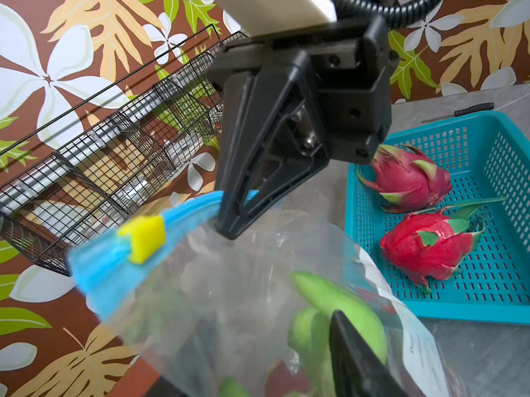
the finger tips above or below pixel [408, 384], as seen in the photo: above
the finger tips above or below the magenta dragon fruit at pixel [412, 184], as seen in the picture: below
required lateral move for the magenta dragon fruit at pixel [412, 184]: right
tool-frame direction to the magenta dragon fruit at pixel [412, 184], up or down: down
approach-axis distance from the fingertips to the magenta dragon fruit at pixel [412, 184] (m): 0.31
